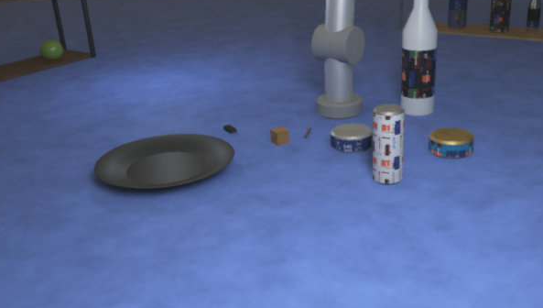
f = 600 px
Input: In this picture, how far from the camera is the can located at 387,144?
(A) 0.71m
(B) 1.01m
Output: (B) 1.01m
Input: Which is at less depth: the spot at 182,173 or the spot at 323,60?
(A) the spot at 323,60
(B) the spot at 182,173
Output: (B) the spot at 182,173
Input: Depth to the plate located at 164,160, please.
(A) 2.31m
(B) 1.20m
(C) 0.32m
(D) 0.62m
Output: (B) 1.20m
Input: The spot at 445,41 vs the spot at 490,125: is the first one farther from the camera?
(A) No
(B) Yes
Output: (B) Yes
